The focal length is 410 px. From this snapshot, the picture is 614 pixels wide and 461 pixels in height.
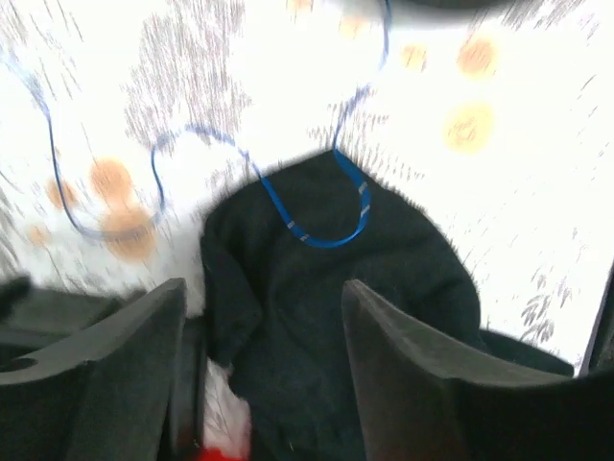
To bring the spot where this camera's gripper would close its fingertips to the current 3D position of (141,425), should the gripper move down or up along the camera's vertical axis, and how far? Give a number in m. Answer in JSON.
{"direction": "down", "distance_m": 0.029}

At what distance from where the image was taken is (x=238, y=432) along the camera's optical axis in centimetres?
32.2

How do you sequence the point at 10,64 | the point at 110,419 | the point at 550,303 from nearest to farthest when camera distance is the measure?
1. the point at 110,419
2. the point at 10,64
3. the point at 550,303

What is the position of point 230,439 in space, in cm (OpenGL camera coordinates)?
(-6.1, -16.8, -32.4)

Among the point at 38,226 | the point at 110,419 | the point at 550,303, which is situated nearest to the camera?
the point at 110,419

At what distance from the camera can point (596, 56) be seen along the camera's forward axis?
260 mm

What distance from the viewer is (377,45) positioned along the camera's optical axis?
0.255m

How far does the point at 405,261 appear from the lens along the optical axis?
24.8cm

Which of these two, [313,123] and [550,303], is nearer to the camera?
[313,123]

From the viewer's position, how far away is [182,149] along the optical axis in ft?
0.880

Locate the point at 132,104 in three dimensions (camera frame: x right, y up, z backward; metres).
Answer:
(-0.114, 0.082, -0.260)

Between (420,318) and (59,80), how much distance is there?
0.905 ft

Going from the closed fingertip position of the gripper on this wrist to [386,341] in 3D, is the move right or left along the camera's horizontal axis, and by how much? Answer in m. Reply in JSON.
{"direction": "right", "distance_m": 0.034}

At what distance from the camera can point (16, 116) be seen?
26.0 cm

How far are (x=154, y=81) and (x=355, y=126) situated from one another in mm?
132

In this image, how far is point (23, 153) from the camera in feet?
0.875

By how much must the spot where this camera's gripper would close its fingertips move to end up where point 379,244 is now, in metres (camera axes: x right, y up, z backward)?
(0.057, 0.012, -0.099)

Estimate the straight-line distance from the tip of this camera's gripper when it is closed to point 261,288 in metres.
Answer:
0.101

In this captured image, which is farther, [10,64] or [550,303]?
[550,303]

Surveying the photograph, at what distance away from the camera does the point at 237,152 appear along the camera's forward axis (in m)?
0.269

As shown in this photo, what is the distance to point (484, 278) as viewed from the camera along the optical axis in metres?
0.294

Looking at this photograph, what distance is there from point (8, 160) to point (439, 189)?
29.5 cm

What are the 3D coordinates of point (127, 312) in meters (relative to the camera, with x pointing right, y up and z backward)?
(-0.048, -0.022, -0.105)

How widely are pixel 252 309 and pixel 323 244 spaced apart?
57mm

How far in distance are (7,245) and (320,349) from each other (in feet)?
0.783

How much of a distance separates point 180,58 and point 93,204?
0.381ft

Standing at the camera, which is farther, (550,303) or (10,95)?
(550,303)
